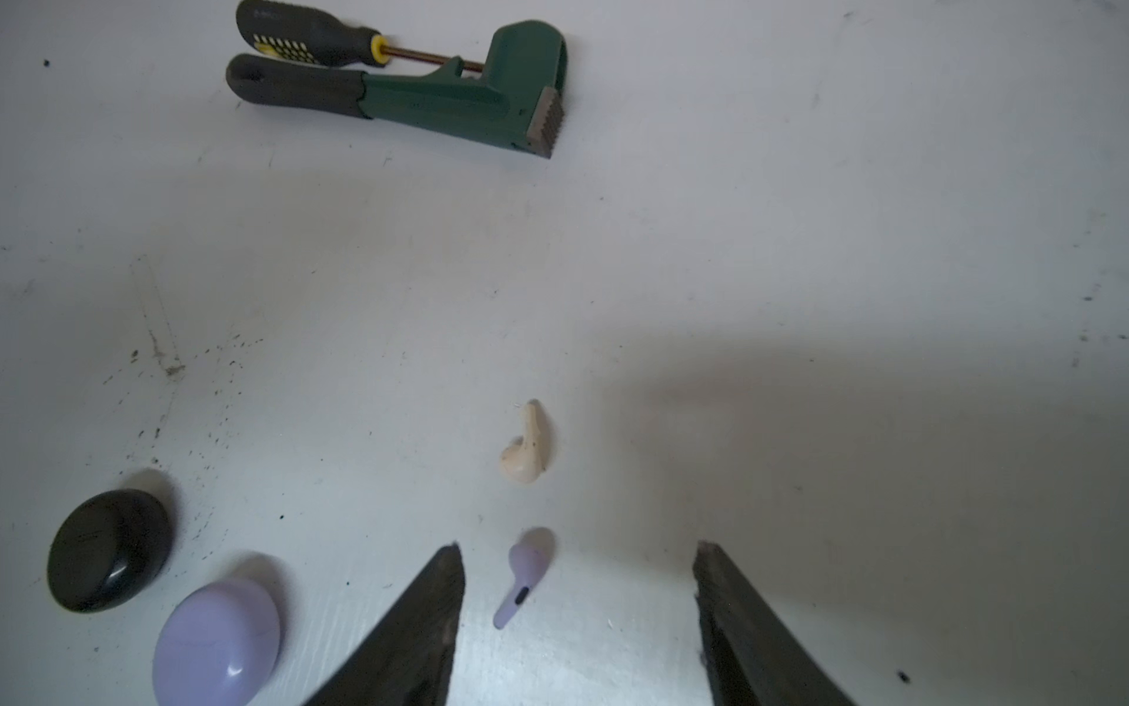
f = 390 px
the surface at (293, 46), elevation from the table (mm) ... 22
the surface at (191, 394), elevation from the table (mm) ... 0
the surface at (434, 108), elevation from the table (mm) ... 20
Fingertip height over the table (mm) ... 73
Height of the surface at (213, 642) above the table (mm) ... 19
